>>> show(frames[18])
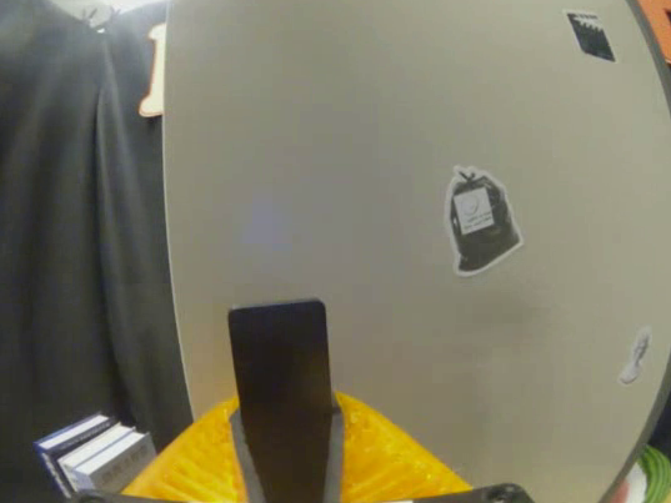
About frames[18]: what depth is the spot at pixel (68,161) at Approximately 791mm.
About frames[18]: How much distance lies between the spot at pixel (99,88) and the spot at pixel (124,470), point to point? Around 1034mm, point to point.
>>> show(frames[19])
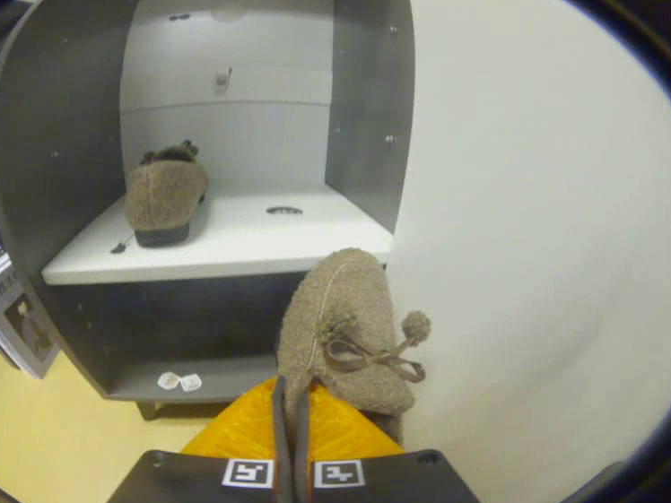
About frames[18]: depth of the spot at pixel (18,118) The camera is 644mm from the spot at pixel (18,118).
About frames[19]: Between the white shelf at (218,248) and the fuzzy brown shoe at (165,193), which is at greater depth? The white shelf is further.
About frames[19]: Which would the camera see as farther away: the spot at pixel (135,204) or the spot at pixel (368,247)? Looks like the spot at pixel (368,247).
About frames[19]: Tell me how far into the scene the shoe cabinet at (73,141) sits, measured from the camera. It's roughly 203mm from the lens.
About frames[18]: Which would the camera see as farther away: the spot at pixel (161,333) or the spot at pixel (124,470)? The spot at pixel (161,333) is further away.
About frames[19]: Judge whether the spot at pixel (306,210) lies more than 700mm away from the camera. no
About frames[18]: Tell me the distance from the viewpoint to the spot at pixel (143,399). 858mm or so.
